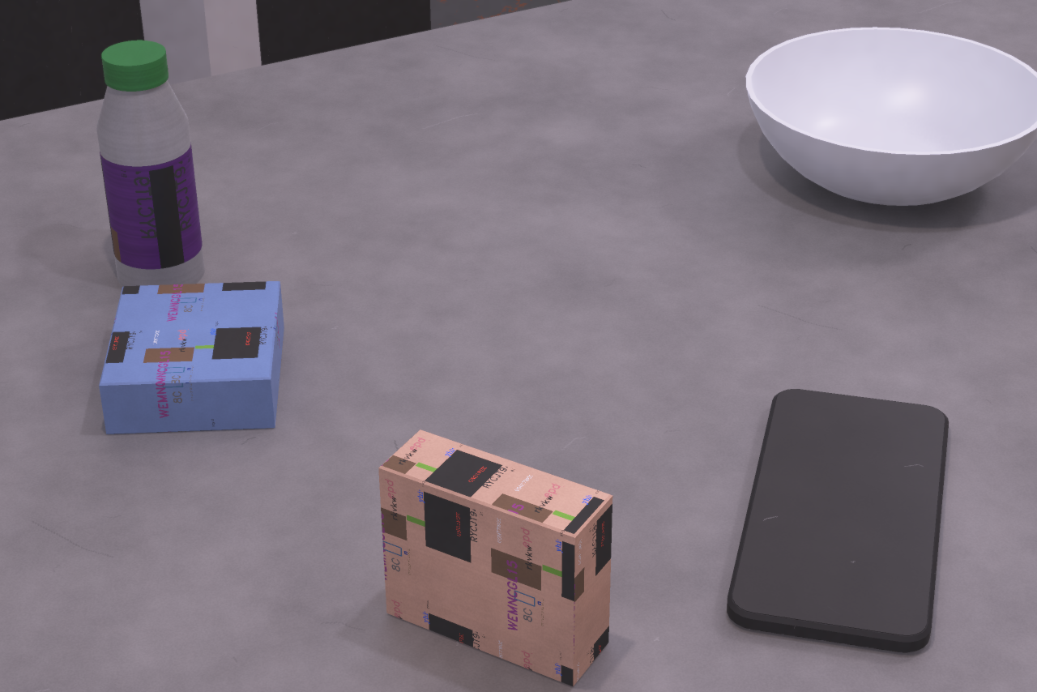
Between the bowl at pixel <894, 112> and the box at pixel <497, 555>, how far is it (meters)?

0.500 m

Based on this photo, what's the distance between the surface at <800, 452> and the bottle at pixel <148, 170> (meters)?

0.337 m

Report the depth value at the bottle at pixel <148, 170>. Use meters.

0.889 m

